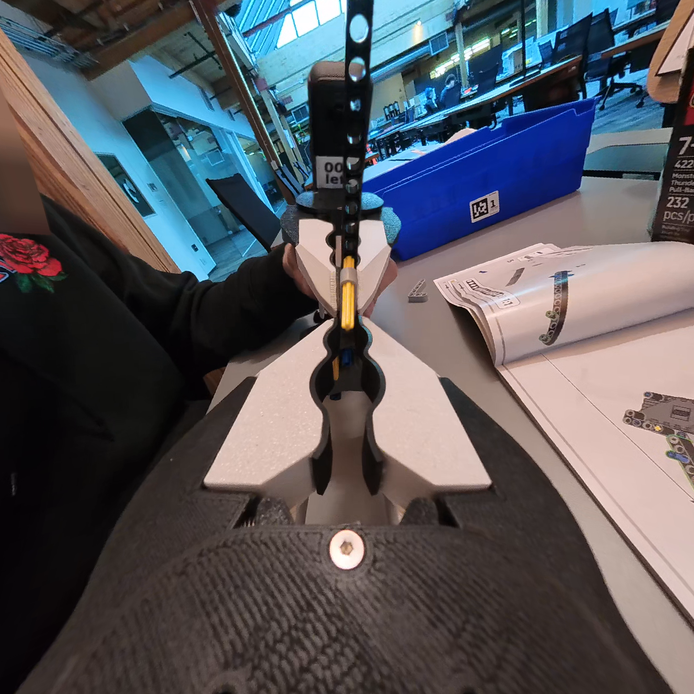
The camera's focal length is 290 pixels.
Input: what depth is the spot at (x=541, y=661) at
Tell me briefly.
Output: The camera is 0.039 meters from the spot at (x=541, y=661).
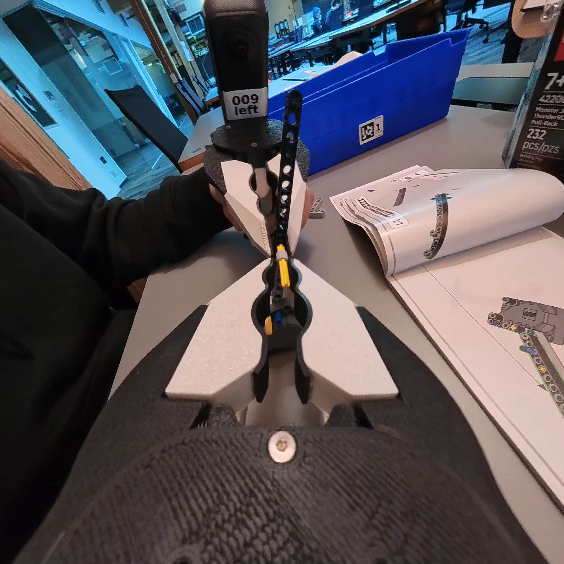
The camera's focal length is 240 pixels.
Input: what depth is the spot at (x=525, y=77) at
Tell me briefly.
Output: The camera is 0.400 meters from the spot at (x=525, y=77).
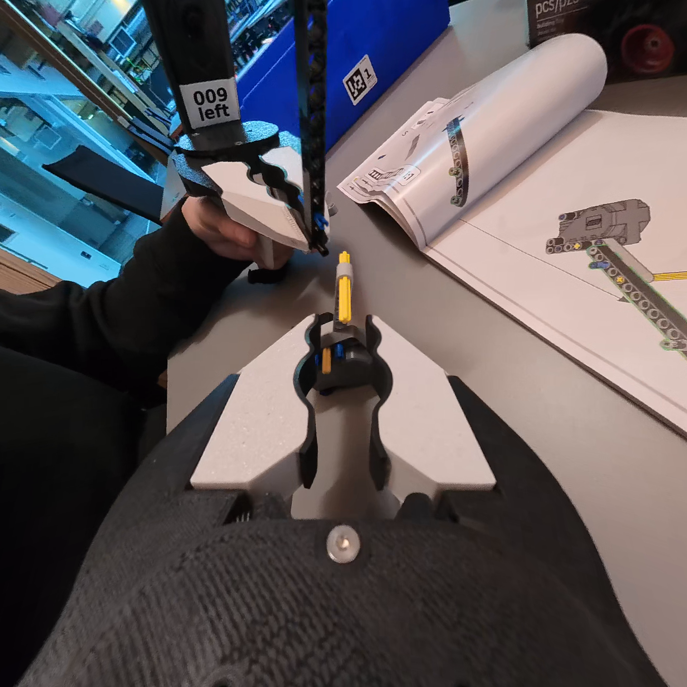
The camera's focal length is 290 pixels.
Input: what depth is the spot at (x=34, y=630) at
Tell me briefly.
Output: The camera is 0.182 meters from the spot at (x=34, y=630).
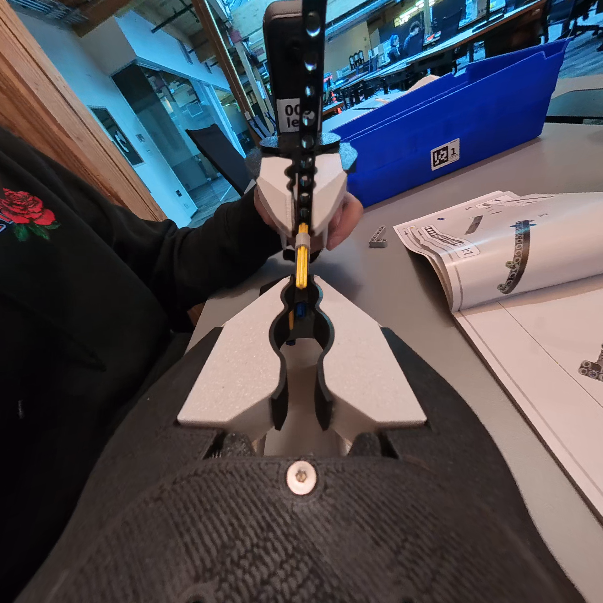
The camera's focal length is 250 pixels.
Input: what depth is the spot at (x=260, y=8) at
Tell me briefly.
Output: The camera is 4.827 meters from the spot at (x=260, y=8).
